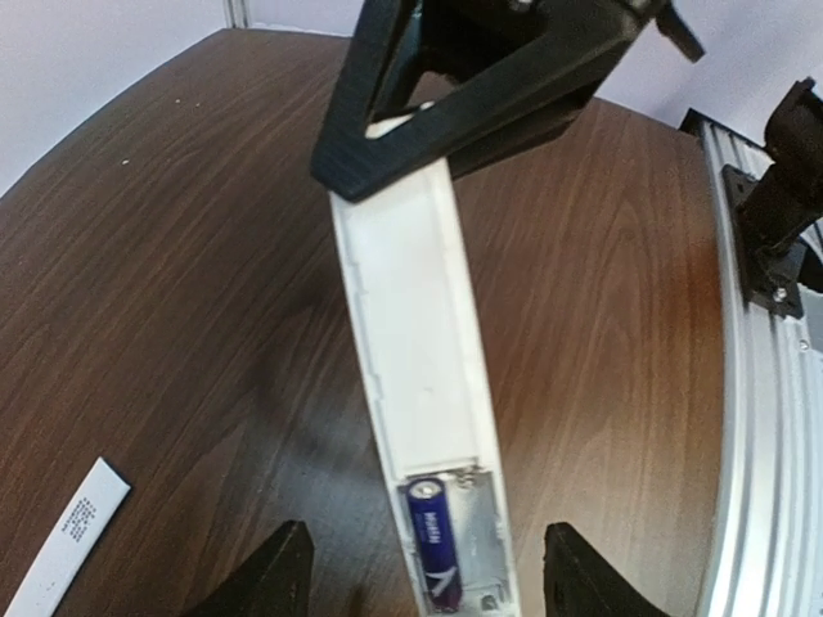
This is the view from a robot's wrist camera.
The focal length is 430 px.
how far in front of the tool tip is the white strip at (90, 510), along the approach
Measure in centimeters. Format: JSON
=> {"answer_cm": 5.1}
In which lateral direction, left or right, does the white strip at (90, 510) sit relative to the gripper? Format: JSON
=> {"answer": "left"}
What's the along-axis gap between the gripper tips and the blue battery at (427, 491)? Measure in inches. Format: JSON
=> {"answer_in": 0.5}
